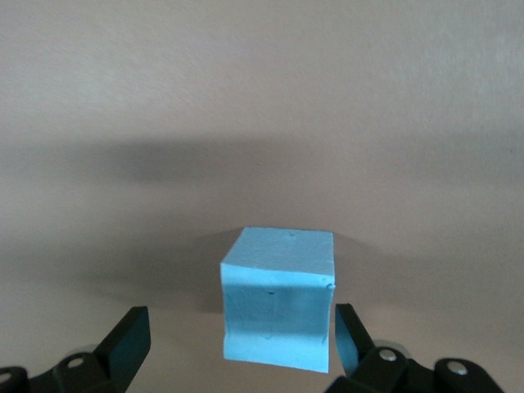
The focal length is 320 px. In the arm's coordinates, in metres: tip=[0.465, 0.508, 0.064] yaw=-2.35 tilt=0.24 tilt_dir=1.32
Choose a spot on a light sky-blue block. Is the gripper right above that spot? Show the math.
Light sky-blue block: pixel (279, 308)
Where the gripper would land: (243, 312)
Gap right in the picture ≈ 0.019 m
Gap up in the picture ≈ 0.005 m
Picture right, in the arm's axes = (cos(yaw), sin(yaw)) = (cos(-2.35), sin(-2.35)) = (-0.703, -0.711)
Picture up, in the arm's axes = (-sin(yaw), cos(yaw)) = (0.711, -0.703)
Move = gap right · picture right + gap up · picture up = 0.019 · (-0.703, -0.711) + 0.005 · (0.711, -0.703) = (-0.010, -0.017) m
Goal = tip + move = (0.465, 0.508) + (-0.010, -0.017) = (0.455, 0.491) m
Distance to move = √((-0.010)² + (-0.017)²) = 0.01972 m
Lined up (within 0.02 m)? 0.01972 < 0.02, so yes
